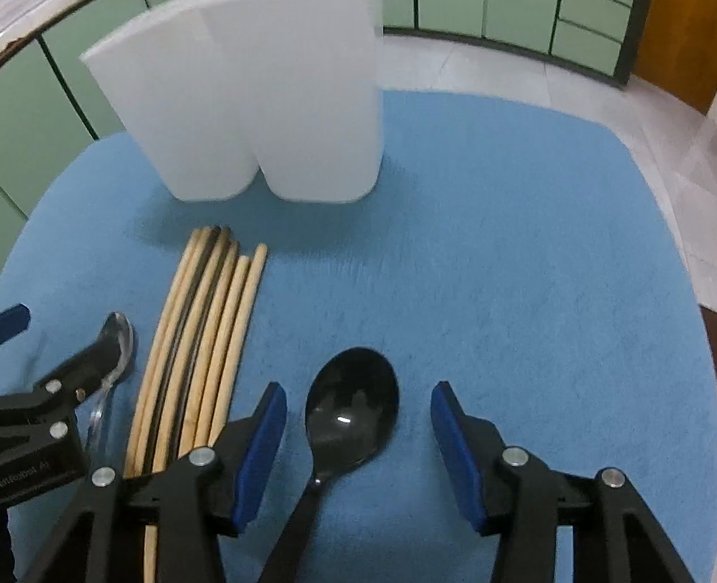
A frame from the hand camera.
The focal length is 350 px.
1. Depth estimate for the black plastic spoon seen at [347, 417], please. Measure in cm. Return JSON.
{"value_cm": 11.9}
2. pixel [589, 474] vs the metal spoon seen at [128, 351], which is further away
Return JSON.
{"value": "metal spoon seen at [128, 351]"}
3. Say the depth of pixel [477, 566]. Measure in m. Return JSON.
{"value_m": 0.096}
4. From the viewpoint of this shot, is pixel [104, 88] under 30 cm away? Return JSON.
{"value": true}
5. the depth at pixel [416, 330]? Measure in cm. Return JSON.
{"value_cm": 14.8}
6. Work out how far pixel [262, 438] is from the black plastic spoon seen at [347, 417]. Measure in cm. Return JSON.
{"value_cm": 3.7}
